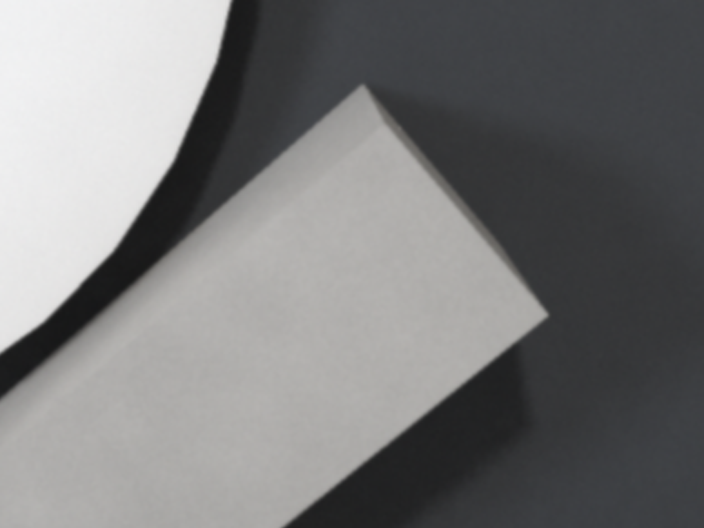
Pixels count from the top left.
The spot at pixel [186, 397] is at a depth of nineteen centimetres.
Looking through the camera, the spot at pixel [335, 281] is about nineteen centimetres away.
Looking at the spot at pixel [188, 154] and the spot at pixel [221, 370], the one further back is the spot at pixel [188, 154].
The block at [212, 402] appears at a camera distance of nineteen centimetres.
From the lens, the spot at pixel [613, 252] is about twenty-three centimetres away.
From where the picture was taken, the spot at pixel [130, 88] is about twenty-one centimetres away.
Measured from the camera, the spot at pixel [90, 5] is twenty centimetres away.
